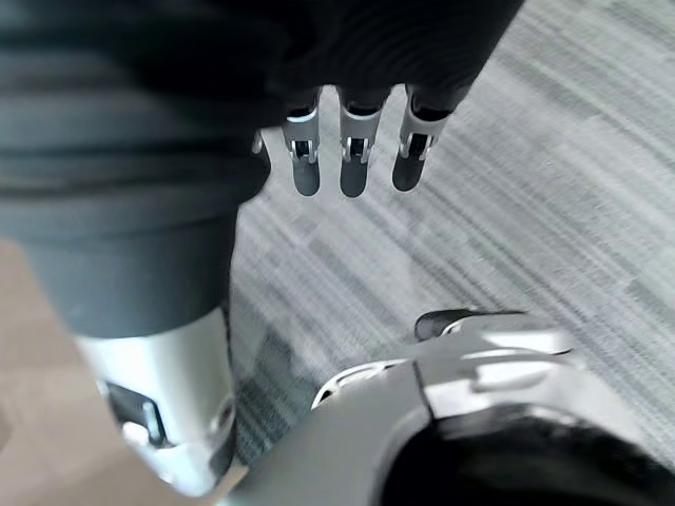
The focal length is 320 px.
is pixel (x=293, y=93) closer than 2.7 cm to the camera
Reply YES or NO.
NO
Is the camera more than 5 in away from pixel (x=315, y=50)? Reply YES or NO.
NO
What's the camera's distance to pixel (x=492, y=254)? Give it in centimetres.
Approximately 60.3 cm
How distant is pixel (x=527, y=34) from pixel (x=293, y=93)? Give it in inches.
Approximately 33.7 in
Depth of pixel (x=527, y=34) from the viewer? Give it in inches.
Approximately 26.0 in
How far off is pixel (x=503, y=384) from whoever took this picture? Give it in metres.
Approximately 0.162 m
